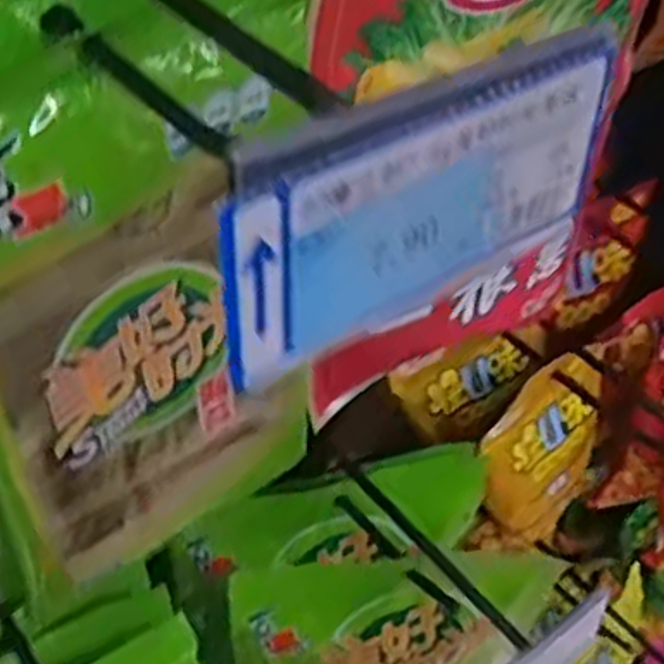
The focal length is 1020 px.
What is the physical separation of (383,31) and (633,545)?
70.8cm

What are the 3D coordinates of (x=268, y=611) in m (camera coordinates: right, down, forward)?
(-0.031, 0.137, 0.504)

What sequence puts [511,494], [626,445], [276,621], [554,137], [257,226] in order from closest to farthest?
[257,226], [554,137], [276,621], [511,494], [626,445]

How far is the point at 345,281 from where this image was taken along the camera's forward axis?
0.574 ft

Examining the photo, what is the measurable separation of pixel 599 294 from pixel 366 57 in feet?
1.456

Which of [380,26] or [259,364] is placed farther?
[380,26]

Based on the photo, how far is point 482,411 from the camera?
2.181 feet

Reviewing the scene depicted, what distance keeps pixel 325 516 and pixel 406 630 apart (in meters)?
0.073

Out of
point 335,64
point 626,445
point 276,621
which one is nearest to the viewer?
point 335,64

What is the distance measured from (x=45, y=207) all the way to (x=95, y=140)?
0.023m

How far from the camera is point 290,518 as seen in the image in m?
0.555

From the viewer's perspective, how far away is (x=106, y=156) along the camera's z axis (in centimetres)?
29.0

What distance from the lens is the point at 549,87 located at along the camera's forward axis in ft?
0.583

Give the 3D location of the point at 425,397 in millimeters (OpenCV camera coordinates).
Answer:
(59, 41, 646)

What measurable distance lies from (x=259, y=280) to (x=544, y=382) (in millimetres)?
467

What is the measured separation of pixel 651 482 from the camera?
2.354 ft

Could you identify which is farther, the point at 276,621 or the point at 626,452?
the point at 626,452

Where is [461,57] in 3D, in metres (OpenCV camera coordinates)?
(0.049, -0.104, 0.380)

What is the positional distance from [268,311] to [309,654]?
1.267 feet

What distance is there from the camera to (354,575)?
1.678 ft

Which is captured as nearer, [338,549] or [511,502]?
[338,549]

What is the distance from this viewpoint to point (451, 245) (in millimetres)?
187

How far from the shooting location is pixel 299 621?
1.675ft
